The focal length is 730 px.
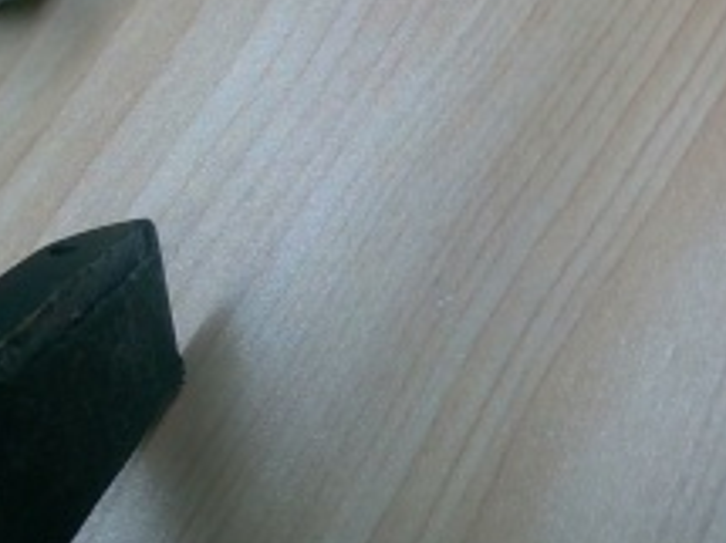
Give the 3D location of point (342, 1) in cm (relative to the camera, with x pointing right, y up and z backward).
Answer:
(-0.3, 4.3, -11.9)

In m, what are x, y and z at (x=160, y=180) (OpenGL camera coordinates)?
(-0.028, 0.013, -0.111)

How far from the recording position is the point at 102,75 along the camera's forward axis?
0.390 ft

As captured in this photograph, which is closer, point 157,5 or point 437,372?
point 437,372

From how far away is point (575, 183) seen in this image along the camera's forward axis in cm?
10.1

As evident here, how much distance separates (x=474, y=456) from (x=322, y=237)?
3.6 centimetres

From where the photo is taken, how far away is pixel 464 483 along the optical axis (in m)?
0.089

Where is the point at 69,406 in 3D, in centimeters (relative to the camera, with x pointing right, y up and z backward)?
(-2.6, -1.2, -7.1)

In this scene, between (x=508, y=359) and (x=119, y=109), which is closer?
(x=508, y=359)

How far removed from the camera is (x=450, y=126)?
0.353 ft

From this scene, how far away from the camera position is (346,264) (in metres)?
0.102

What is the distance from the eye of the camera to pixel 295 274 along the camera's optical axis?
0.336 ft

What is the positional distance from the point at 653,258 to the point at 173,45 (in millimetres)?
80

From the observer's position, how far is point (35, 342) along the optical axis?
0.220 feet

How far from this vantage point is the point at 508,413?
0.092 m

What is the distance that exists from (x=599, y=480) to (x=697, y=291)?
29mm

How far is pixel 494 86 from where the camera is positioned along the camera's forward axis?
109mm

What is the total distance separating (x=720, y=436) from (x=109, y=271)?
74 mm

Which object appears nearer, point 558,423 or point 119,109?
point 558,423
